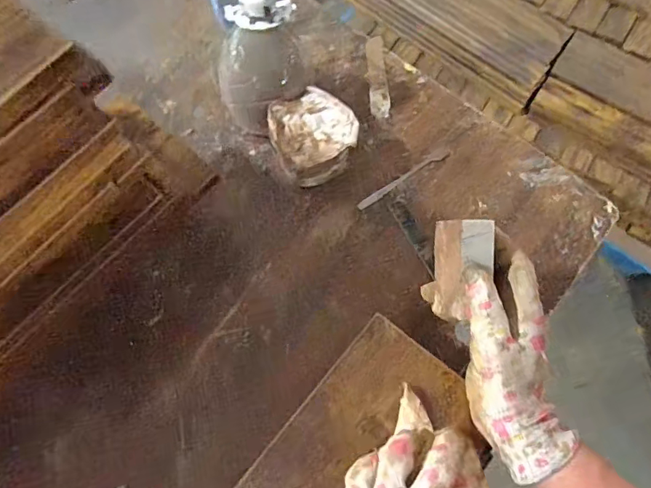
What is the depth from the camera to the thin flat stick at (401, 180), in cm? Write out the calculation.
Edge pixels: (357, 208), (448, 150)
Actual size parallel to the image plane ≈ 11.1 cm
Apparent size = √((448 - 357)² + (208 - 150)²) = 108 px
Focal length ≈ 490 px
Distance = focal length · actual size / apparent size = 490 · 11.1 / 108 = 50.4 cm
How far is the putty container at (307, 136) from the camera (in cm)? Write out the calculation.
Edge pixels: (306, 87), (344, 171)
Actual size parallel to the image plane ≈ 8.9 cm
Apparent size = √((344 - 306)² + (171 - 87)²) = 92 px
Distance = focal length · actual size / apparent size = 490 · 8.9 / 92 = 47.4 cm
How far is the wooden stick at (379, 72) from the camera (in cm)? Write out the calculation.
Edge pixels: (374, 36), (382, 119)
Actual size parallel to the image plane ≈ 9.4 cm
Apparent size = √((382 - 374)² + (119 - 36)²) = 83 px
Distance = focal length · actual size / apparent size = 490 · 9.4 / 83 = 55.5 cm
